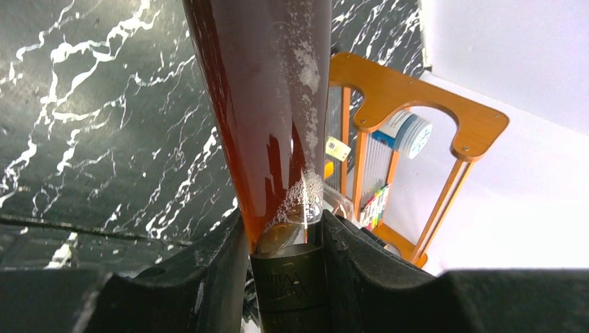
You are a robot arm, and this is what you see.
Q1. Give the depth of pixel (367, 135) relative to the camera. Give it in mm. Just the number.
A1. 472

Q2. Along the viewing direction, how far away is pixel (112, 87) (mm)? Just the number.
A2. 327

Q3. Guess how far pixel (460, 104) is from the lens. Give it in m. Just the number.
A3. 0.441

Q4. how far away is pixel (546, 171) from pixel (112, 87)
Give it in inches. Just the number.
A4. 37.6

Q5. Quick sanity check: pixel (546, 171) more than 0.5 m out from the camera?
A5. yes

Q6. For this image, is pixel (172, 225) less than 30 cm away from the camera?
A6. no

